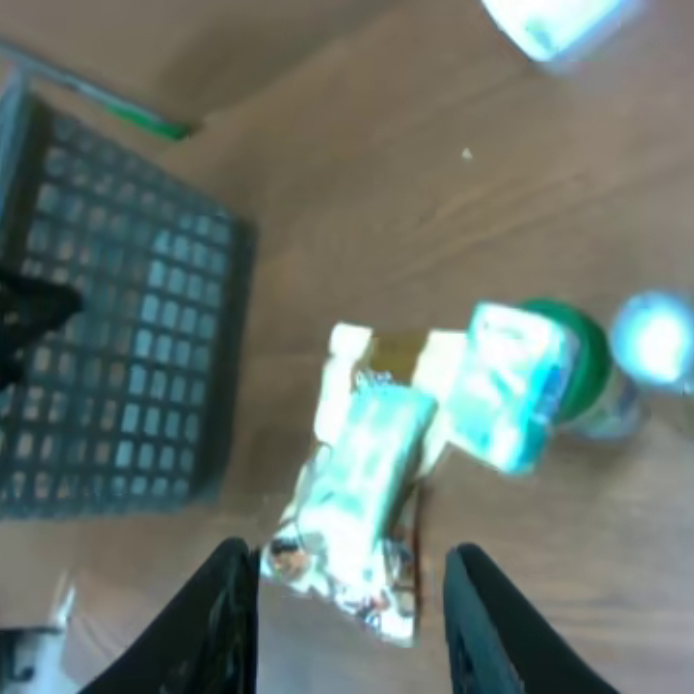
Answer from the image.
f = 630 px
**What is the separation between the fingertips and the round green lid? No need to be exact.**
10 in

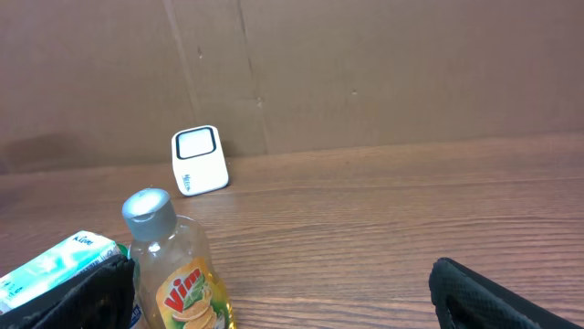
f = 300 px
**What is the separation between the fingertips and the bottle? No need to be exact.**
6 in

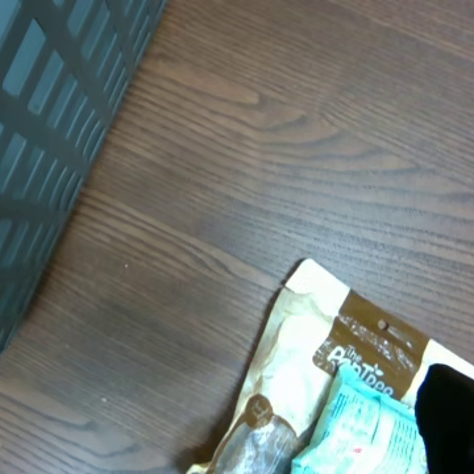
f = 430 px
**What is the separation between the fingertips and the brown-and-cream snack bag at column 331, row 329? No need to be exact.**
9 in

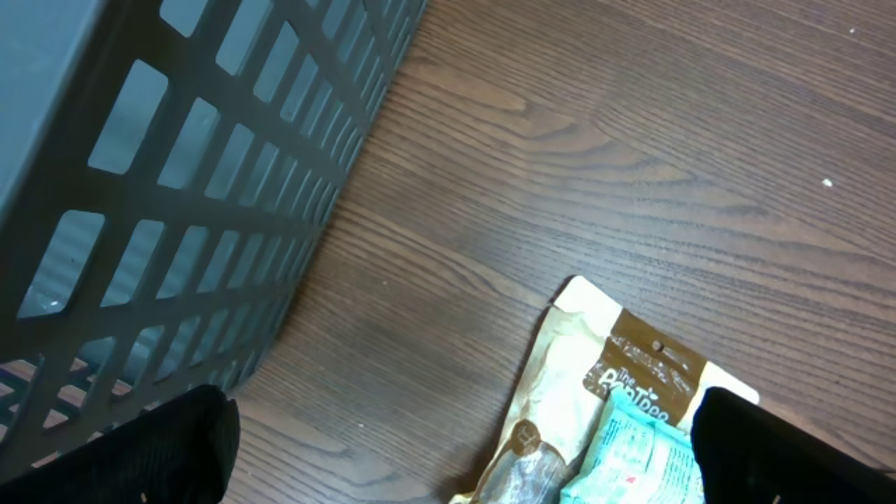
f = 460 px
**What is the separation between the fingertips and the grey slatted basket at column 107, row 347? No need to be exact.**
4 in

